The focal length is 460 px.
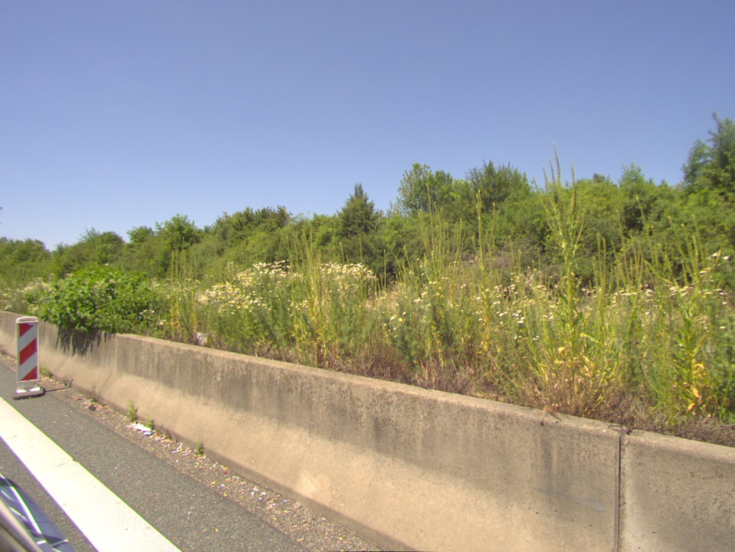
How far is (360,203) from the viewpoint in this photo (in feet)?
131

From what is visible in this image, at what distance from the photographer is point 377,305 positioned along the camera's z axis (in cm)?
388

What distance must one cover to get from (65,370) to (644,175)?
32324mm

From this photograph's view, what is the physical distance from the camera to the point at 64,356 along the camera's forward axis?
7321 mm

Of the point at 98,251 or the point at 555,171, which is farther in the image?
the point at 98,251

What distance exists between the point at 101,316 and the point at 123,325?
26.9 inches

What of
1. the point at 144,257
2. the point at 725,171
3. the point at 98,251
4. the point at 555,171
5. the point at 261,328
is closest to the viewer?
the point at 555,171

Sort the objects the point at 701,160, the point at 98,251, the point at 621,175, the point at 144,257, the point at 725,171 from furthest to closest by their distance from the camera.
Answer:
the point at 98,251 → the point at 144,257 → the point at 621,175 → the point at 701,160 → the point at 725,171

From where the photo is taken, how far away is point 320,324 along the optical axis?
4.61m

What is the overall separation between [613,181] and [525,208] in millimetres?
5368

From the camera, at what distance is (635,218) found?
23653 mm

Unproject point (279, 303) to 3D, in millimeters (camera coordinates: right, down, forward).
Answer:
(-915, 282, 4800)

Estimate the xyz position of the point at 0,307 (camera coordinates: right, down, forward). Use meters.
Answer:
(-9.52, 0.78, 12.30)

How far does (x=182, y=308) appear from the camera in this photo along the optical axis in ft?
17.7

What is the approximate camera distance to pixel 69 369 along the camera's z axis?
22.6ft

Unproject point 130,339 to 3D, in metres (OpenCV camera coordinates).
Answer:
(-2.78, 0.73, 5.51)

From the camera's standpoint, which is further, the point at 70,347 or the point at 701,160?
the point at 701,160

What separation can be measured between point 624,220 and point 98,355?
964 inches

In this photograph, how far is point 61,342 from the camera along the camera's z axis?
23.3 feet

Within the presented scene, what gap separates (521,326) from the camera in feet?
10.6

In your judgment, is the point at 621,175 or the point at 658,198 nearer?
the point at 658,198

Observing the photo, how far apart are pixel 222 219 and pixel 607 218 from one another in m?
45.6

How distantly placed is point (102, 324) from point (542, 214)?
2514 cm
